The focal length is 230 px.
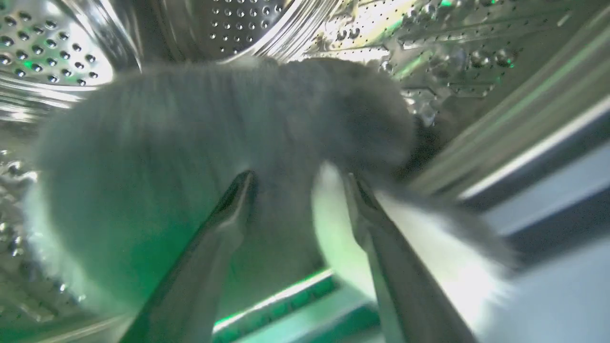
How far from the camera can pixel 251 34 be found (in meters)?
0.319

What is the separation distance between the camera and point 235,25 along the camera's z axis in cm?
30.5

